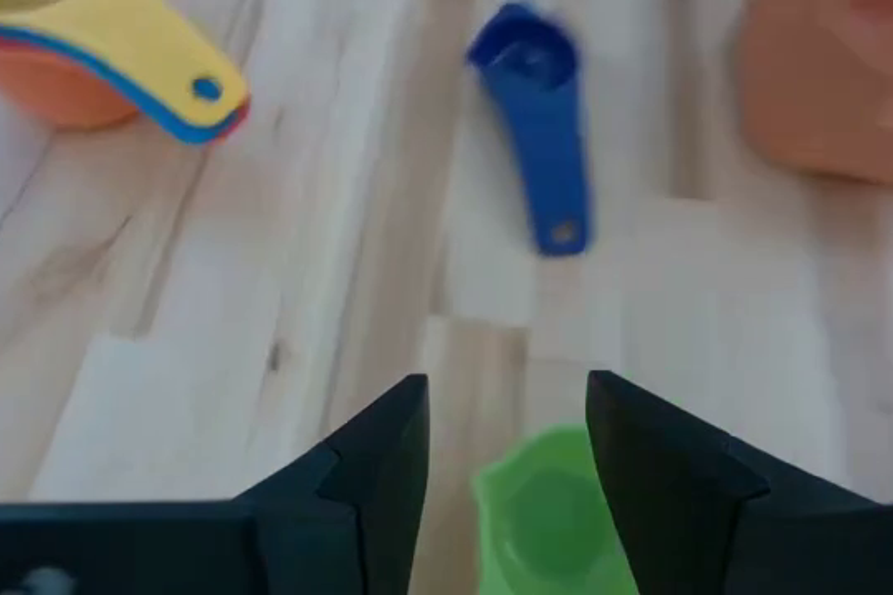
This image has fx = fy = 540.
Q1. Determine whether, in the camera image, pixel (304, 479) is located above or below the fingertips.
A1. Pixel (304, 479) appears below the fingertips in the camera image.

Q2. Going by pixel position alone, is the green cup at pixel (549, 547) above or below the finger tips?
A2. The green cup at pixel (549, 547) appears below the finger tips in the photo.

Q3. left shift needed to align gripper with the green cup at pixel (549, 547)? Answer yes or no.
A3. no

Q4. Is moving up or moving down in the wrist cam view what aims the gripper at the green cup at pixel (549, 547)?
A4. The answer is down.

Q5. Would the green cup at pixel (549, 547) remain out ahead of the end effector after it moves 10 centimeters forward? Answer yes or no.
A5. no

